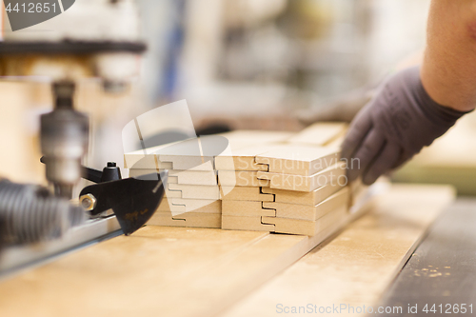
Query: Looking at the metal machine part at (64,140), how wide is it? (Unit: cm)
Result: approximately 5.2 centimeters
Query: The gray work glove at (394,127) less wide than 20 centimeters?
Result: yes
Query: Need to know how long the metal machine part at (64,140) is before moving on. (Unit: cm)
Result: approximately 13.0 centimeters
